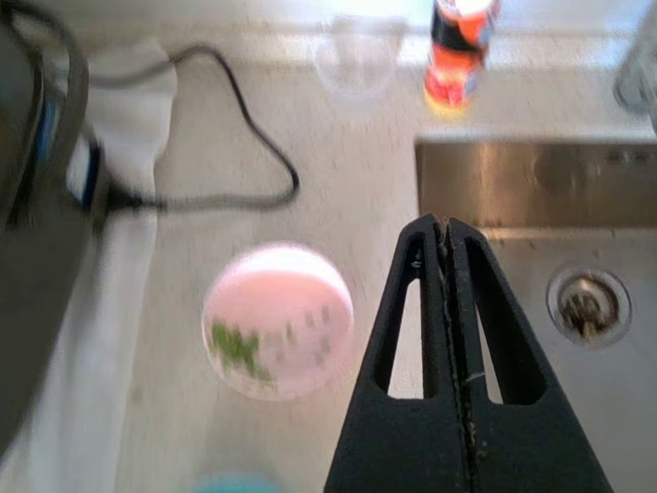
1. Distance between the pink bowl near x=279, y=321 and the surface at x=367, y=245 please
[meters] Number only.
0.106
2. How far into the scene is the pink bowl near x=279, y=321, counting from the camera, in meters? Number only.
0.484
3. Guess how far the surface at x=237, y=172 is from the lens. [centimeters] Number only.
55.0
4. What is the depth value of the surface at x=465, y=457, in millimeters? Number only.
74
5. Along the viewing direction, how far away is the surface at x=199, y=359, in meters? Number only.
0.480
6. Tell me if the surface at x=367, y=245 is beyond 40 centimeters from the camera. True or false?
True
